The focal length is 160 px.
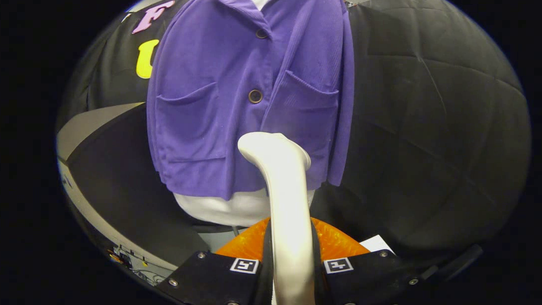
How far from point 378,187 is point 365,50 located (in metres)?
0.81

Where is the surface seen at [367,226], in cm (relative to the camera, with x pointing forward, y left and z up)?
(63.7, -47.0, -43.8)

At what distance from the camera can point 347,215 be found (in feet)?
2.56

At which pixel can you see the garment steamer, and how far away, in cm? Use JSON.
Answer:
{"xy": [287, 203], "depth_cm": 12.3}

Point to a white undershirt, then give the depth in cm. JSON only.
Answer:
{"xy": [232, 207], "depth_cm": 33.0}

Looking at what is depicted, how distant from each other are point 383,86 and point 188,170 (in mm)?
794

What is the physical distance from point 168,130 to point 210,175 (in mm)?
126

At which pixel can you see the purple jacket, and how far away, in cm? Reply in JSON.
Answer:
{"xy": [247, 98], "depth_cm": 24.0}

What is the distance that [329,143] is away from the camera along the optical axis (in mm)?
309

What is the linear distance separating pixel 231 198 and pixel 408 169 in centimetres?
60.2

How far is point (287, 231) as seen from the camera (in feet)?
0.34

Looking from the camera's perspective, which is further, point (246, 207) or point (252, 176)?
point (246, 207)

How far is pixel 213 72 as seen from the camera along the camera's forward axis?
0.23m

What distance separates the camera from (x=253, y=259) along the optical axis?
3.02 inches

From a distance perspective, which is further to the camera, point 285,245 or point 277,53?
point 277,53

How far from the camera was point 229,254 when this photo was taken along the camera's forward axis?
81mm

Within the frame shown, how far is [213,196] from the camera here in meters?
0.31

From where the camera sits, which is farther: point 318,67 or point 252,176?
point 252,176

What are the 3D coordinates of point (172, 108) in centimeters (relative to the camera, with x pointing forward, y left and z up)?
(23.5, 17.3, 8.4)

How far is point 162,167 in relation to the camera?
0.28m
